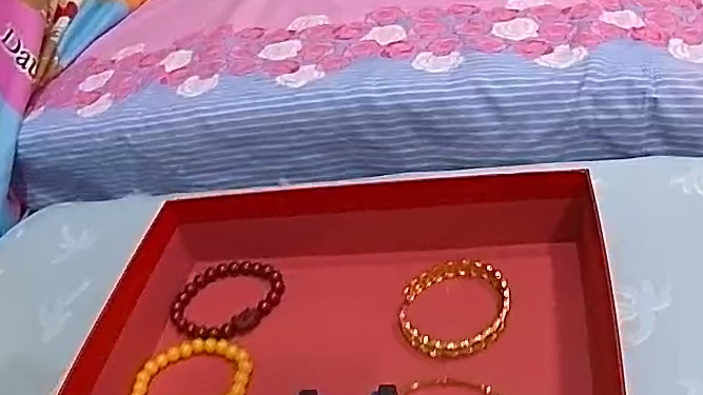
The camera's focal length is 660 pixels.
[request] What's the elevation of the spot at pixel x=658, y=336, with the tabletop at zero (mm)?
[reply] About 0 millimeters.
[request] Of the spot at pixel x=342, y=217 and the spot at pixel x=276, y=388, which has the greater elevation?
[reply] The spot at pixel x=342, y=217.
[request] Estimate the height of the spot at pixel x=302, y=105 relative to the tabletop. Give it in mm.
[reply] About 30 millimeters.
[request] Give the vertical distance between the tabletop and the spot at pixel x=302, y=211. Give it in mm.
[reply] About 34 millimeters.
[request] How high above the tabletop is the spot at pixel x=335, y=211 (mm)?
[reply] About 33 millimeters.
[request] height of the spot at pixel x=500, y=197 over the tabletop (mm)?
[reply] About 33 millimeters.
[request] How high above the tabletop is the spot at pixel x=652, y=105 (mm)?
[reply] About 17 millimeters.
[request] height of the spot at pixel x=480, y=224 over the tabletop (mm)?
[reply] About 18 millimeters.
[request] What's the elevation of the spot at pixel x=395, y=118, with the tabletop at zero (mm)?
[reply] About 16 millimeters.
